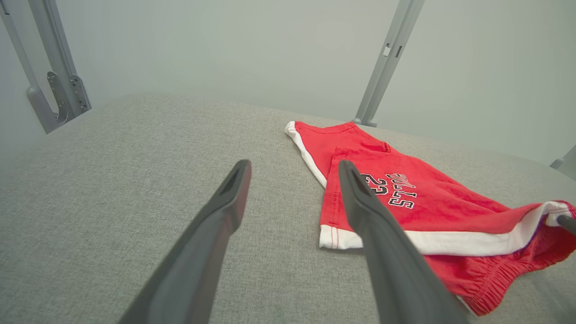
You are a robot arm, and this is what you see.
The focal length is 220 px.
depth at the garment located at (x=396, y=193):
23 cm
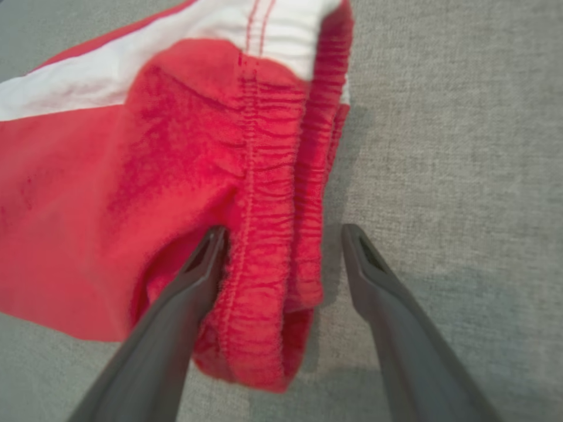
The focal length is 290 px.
depth at the point at (x=546, y=402):
8 cm
